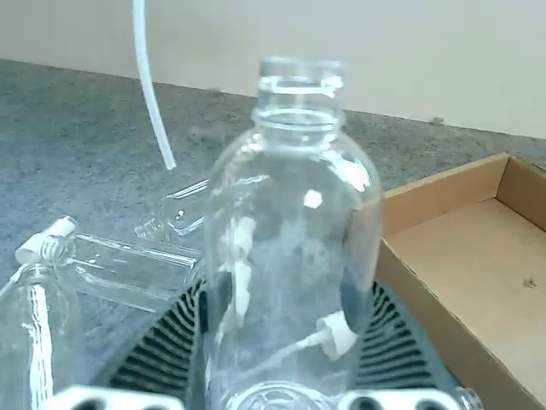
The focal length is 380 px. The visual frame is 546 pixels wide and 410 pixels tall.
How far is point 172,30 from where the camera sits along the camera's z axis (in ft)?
1.545

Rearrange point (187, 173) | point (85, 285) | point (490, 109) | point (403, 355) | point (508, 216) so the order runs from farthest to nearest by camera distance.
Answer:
point (490, 109) → point (187, 173) → point (508, 216) → point (85, 285) → point (403, 355)

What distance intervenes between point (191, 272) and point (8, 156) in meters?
0.253

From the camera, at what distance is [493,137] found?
0.410 meters

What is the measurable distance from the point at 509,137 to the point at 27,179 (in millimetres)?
477

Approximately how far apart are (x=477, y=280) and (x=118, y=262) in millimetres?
249

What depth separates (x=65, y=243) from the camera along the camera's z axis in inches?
11.31

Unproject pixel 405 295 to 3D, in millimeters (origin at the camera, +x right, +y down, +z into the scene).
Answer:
(72, 53, 228)

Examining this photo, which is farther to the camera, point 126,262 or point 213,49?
point 213,49

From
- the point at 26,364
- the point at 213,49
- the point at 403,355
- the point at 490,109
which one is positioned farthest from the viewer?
the point at 213,49

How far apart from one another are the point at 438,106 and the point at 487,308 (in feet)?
0.832

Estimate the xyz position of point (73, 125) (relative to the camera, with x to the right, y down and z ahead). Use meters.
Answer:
(-0.232, -0.088, 0.427)

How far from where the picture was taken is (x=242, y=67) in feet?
1.541

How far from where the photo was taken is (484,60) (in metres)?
0.382

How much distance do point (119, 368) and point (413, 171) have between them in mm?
322

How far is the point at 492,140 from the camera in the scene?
1.330 feet

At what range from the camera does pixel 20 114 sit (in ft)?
1.465

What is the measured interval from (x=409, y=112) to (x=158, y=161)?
0.918 ft

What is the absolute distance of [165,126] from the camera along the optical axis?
425 mm

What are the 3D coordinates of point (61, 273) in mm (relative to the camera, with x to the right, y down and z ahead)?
(-152, 47, 265)

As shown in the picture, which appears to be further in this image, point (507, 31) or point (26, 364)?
point (507, 31)

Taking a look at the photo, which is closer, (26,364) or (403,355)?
(403,355)

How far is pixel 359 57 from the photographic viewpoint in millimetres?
419
